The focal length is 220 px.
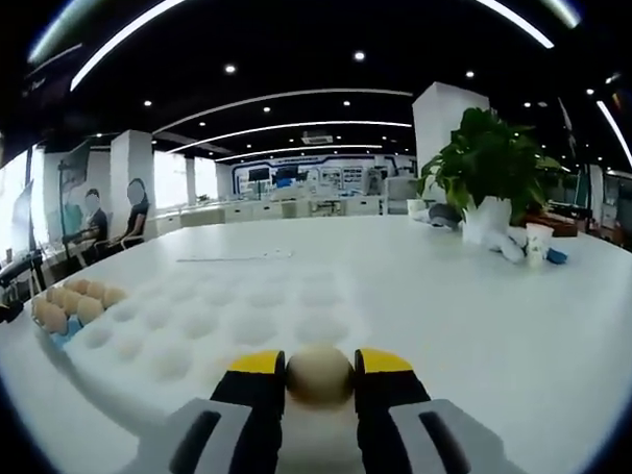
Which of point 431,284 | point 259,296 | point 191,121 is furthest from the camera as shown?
point 191,121

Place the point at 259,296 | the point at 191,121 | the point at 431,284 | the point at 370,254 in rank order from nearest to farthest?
1. the point at 259,296
2. the point at 431,284
3. the point at 370,254
4. the point at 191,121

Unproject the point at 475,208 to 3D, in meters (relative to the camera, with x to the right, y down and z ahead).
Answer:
(0.374, -0.072, 0.419)

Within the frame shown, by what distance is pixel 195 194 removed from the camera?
526.3 centimetres

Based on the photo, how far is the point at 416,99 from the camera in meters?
3.219

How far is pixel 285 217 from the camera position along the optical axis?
9.416ft

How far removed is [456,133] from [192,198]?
245.01 inches

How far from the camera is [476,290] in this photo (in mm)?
251

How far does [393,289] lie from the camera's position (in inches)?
11.50

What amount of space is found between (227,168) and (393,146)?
4665 millimetres

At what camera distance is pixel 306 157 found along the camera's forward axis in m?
5.692

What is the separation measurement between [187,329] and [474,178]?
53.4 centimetres

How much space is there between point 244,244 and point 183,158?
6.284 m

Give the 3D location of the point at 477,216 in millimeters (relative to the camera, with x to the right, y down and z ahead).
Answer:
(393, -57, 434)

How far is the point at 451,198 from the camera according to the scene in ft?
1.483

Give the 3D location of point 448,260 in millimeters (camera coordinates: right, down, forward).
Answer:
(262, 44, 377)

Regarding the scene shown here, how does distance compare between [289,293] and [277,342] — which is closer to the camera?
[277,342]

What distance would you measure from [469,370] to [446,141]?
3415 mm

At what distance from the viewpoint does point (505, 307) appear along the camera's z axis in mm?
192

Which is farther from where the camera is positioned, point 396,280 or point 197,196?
point 197,196

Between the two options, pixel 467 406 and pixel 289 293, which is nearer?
pixel 467 406

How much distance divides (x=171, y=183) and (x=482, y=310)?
6.398 meters

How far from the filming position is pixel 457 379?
0.117m
